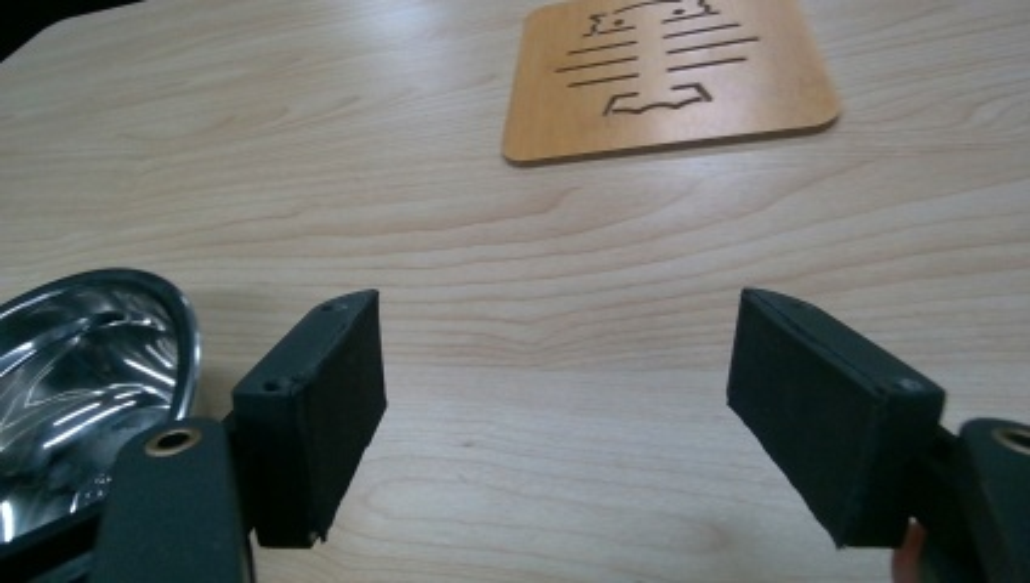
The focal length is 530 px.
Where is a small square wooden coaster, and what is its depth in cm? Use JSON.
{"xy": [664, 71], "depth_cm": 24.8}
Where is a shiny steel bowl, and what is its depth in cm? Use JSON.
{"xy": [98, 331], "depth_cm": 20.1}
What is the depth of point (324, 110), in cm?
31.4
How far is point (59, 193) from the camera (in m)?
0.339
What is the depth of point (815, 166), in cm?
19.6
